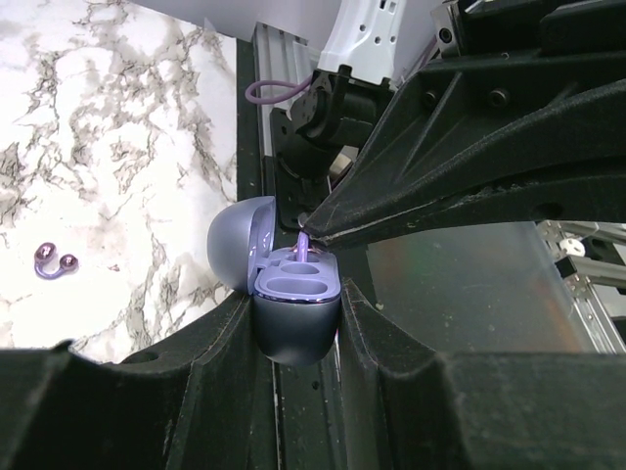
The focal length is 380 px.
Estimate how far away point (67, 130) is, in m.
0.377
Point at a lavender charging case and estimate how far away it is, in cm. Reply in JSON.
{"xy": [296, 294], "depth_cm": 11.2}
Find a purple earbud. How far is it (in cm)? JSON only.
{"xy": [68, 263], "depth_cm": 30.6}
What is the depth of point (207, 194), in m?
0.410
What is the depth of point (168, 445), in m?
0.062
